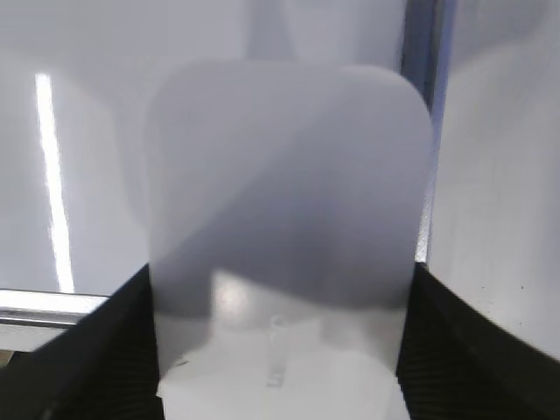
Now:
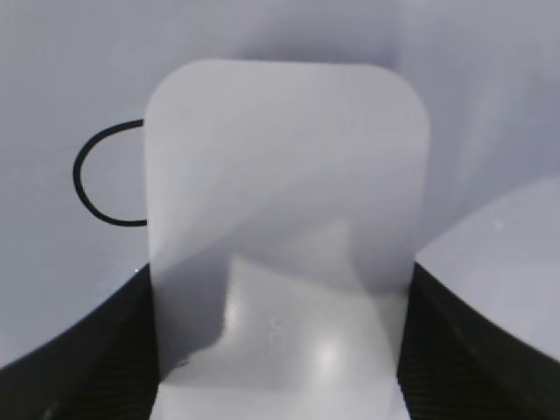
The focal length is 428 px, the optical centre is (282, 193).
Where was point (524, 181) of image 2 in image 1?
out of view
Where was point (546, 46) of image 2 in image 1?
out of view
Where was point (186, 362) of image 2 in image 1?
moved
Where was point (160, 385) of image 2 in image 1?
moved
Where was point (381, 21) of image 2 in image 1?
out of view
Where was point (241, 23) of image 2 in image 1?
out of view
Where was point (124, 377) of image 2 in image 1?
on the gripper
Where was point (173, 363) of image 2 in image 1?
moved
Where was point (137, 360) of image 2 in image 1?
on the gripper
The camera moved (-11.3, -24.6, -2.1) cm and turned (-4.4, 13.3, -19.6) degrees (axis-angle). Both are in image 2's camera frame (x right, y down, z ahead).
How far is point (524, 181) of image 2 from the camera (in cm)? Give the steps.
In image 1: out of view, so can't triangulate
Depth by eye ~ 13.8 cm
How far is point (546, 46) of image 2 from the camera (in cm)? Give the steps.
In image 1: out of view, so can't triangulate
Depth by eye ~ 12.5 cm
